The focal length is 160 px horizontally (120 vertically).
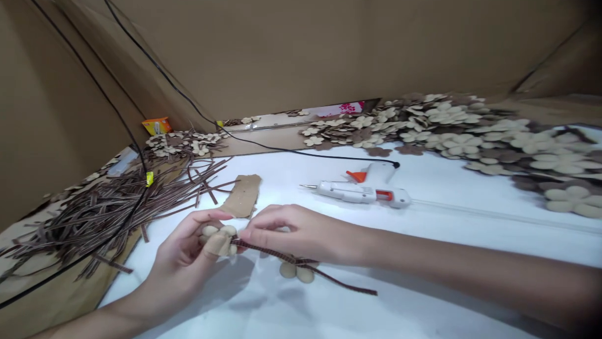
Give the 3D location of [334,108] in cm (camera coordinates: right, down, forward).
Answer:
(10.1, -27.1, 59.5)

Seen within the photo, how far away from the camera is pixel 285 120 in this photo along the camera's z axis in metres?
0.59

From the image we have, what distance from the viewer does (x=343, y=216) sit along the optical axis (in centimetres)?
25.1

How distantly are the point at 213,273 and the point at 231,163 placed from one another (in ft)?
0.91

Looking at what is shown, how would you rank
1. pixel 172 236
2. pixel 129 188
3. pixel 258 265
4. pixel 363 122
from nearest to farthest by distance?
pixel 172 236, pixel 258 265, pixel 129 188, pixel 363 122

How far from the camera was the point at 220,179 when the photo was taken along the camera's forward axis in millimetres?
305

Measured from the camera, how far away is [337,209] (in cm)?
26.3

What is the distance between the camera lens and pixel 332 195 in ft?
0.89

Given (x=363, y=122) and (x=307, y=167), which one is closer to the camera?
(x=307, y=167)

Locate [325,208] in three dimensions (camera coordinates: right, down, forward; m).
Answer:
(0.033, 0.078, 0.262)

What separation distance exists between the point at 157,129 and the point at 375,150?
607 millimetres

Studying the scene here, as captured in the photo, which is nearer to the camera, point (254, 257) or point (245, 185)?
point (254, 257)

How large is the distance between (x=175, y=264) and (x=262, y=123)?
57.1 centimetres

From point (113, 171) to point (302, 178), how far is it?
513 mm

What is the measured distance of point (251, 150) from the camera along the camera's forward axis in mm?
407

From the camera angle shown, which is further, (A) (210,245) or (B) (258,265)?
(B) (258,265)

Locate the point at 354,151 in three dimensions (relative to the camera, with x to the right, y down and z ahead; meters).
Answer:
(0.111, -0.055, 0.416)

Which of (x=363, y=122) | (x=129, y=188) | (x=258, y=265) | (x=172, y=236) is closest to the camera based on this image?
(x=172, y=236)

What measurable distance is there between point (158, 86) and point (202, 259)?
558 mm

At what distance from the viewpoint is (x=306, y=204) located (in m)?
0.27

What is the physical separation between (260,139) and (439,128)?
386 millimetres

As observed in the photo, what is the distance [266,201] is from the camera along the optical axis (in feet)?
0.87

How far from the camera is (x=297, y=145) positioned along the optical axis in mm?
429
